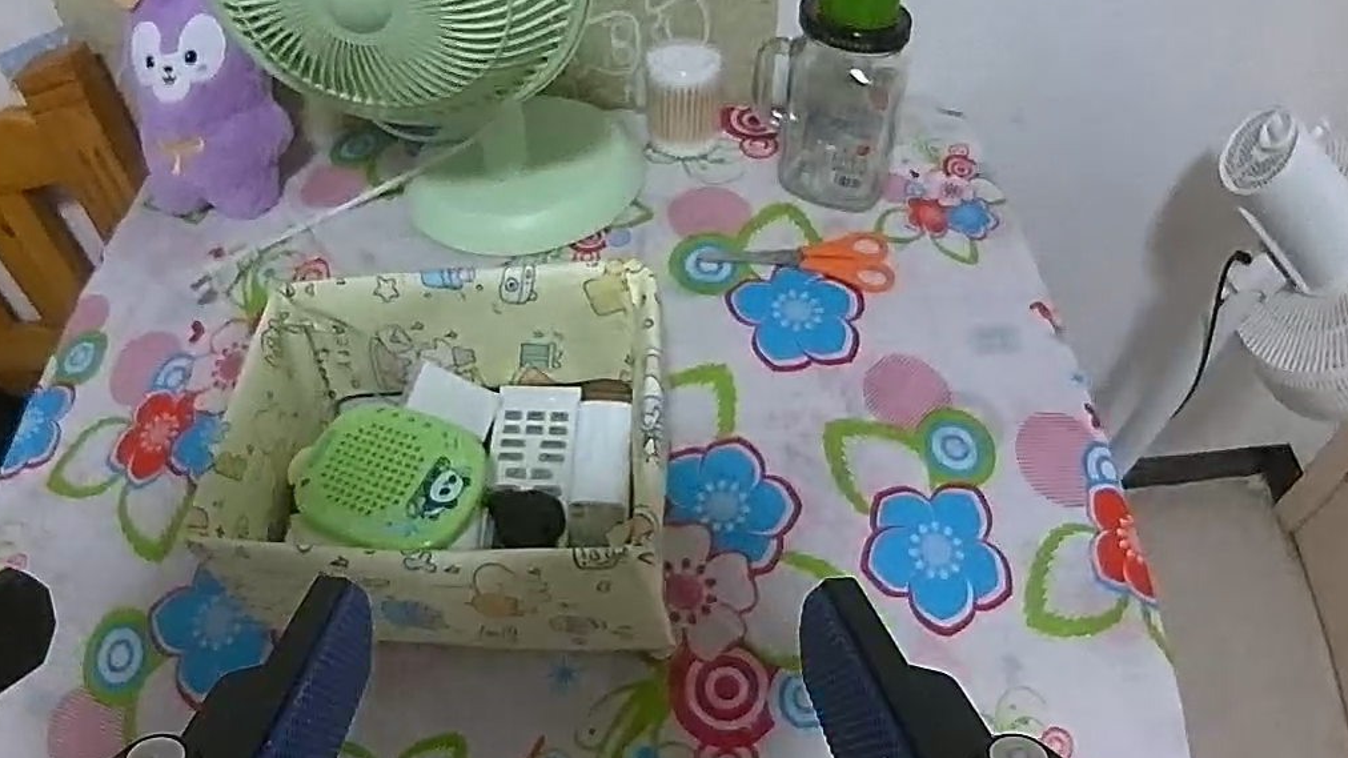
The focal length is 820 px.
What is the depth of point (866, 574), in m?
0.380
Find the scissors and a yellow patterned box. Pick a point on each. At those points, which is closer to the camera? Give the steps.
Scissors: at (853, 257), depth: about 51.6 cm
Yellow patterned box: at (327, 341), depth: about 42.7 cm
Compare the depths: 42.7 < 51.6
Closer to the camera: yellow patterned box
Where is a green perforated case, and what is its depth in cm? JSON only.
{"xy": [386, 480], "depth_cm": 36.8}
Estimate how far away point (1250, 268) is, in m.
0.544
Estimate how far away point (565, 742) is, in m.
0.344
